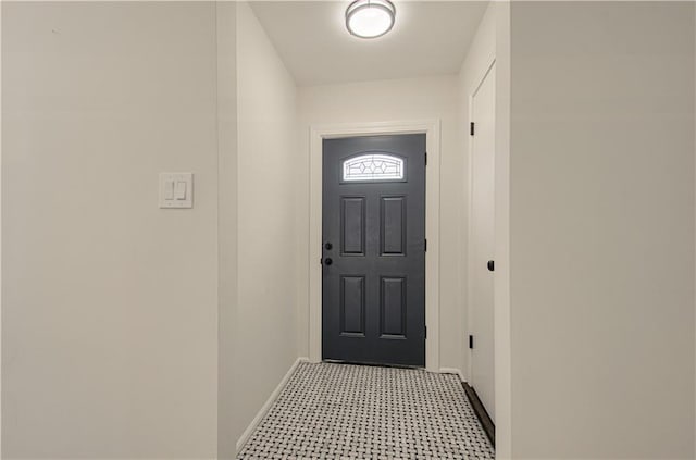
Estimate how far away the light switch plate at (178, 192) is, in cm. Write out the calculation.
Edge pixels: (176, 172), (176, 208)
Actual span ≈ 11.6 cm
Apparent span = 208 - 172 = 36 px
Focal length ≈ 300 px
Depth = focal length × actual span / apparent span = 300 × 11.6 / 36 = 96.7 cm
